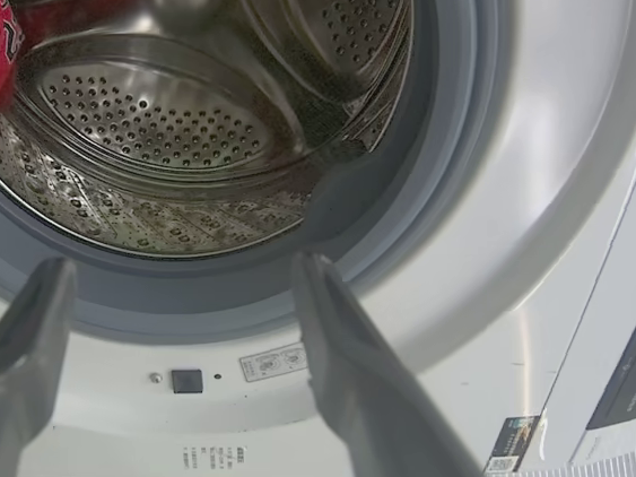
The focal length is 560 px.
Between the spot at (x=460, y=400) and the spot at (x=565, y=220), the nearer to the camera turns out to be the spot at (x=565, y=220).
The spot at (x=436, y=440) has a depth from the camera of 0.072 meters.
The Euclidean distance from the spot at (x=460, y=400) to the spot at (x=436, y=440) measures 0.356 meters.
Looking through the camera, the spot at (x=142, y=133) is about 0.687 meters away.
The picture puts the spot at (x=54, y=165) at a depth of 0.637 meters.
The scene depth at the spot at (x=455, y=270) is 0.367 meters.
